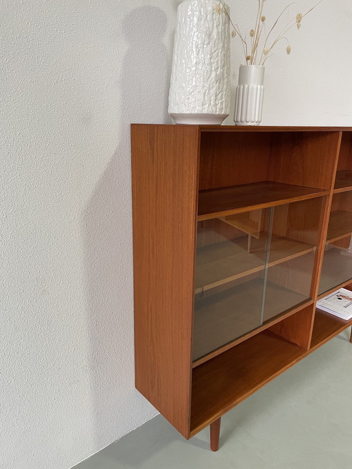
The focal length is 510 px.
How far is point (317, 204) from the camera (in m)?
2.002
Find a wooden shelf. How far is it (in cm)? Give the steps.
Location: (251, 197)
Edges: (198, 205), (327, 191)
Apparent span = sqrt((327 - 198)^2 + (205 - 191)^2) = 130 px
Actual span ≈ 47.3 cm
Distance from the camera = focal length * actual span / apparent span = 510 * 47.3 / 130 = 185.6 cm
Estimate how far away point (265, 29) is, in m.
2.032
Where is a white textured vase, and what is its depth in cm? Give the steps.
Location: (249, 95)
Edges: (246, 124), (253, 65)
Apparent span = sqrt((253 - 246)^2 + (124 - 65)^2) = 59 px
Actual span ≈ 20.8 cm
Distance from the camera = focal length * actual span / apparent span = 510 * 20.8 / 59 = 179.8 cm
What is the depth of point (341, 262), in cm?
236.9
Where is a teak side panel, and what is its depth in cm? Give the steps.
Location: (164, 263)
Edges: (164, 127), (187, 437)
Apparent span = sqrt((187 - 164)^2 + (437 - 127)^2) = 311 px
Actual span ≈ 103.0 cm
Distance from the camera = focal length * actual span / apparent span = 510 * 103.0 / 311 = 168.9 cm
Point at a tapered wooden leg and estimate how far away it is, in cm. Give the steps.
Location: (215, 434)
Edges: (213, 451), (217, 419)
Apparent span = sqrt((217 - 213)^2 + (451 - 419)^2) = 32 px
Actual span ≈ 12.2 cm
Distance from the camera = focal length * actual span / apparent span = 510 * 12.2 / 32 = 194.4 cm
